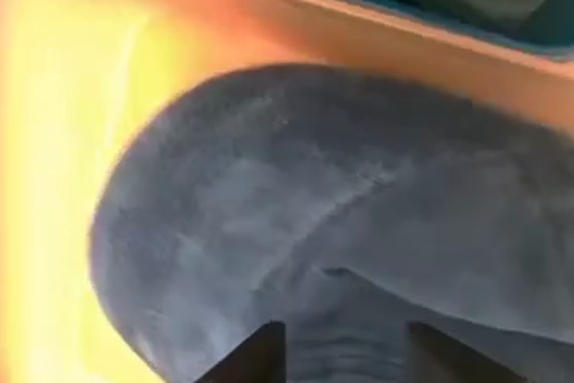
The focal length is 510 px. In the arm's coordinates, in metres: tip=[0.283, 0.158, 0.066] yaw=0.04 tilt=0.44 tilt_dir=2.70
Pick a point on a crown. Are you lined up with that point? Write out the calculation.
Crown: pixel (337, 308)
Going straight down, the gripper lands at: (358, 338)
Gap right in the picture ≈ -0.006 m
Gap up in the picture ≈ 0.006 m
Picture right, in the arm's axes = (cos(yaw), sin(yaw)) = (cos(0.04), sin(0.04)) = (0.999, 0.040)
Picture up, in the arm's axes = (-sin(yaw), cos(yaw)) = (-0.040, 0.999)
Move = gap right × picture right + gap up × picture up = -0.006 × (0.999, 0.040) + 0.006 × (-0.040, 0.999) = (-0.006, 0.006) m
Goal = tip + move = (0.283, 0.158) + (-0.006, 0.006) = (0.277, 0.164) m
Distance to move = √((-0.006)² + 0.006²) = 0.008 m
Lined up (within 0.02 m)? 0.008 < 0.02, so yes
